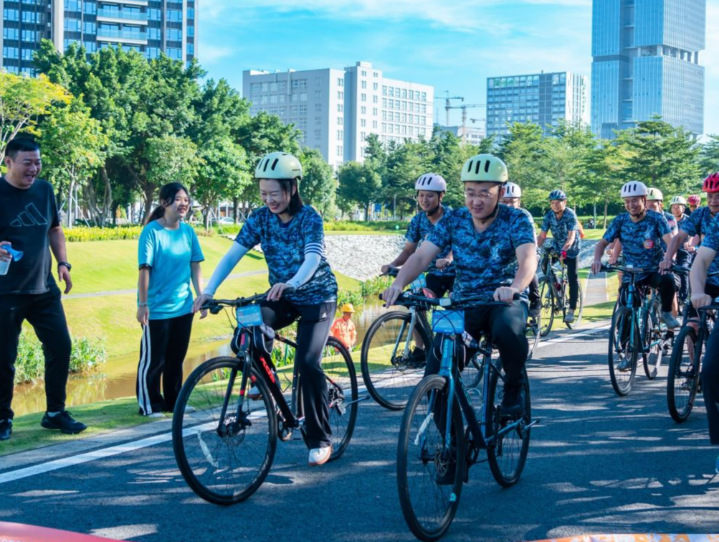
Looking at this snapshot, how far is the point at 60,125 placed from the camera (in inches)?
1952

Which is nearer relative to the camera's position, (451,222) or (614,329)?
(451,222)

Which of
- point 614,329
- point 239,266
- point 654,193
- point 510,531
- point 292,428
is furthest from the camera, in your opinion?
point 239,266

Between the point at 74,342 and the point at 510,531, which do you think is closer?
the point at 510,531

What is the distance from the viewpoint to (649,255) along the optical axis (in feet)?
31.3

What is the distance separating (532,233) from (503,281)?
0.33m

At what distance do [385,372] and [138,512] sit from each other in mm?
3905

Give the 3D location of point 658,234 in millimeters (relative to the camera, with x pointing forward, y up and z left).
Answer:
(9620, 364, -2991)

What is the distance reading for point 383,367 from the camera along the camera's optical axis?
902 centimetres

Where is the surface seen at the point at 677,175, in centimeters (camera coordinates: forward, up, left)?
(6413, 637, -2125)

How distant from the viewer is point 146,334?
8178mm

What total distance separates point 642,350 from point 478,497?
15.2ft

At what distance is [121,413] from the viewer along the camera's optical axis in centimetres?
841

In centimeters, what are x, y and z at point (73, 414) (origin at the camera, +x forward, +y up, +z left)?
(850, -120, 239)

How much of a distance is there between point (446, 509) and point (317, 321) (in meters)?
1.58

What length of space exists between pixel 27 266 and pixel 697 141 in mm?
74408

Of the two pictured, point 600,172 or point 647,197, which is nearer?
point 647,197

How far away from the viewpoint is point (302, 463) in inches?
253

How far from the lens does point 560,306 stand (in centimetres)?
1463

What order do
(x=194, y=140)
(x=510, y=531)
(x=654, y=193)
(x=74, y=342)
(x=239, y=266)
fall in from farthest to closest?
1. (x=194, y=140)
2. (x=239, y=266)
3. (x=74, y=342)
4. (x=654, y=193)
5. (x=510, y=531)

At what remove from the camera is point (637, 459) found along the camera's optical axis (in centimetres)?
659

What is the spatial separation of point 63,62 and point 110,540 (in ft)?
213

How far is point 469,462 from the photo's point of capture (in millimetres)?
5261
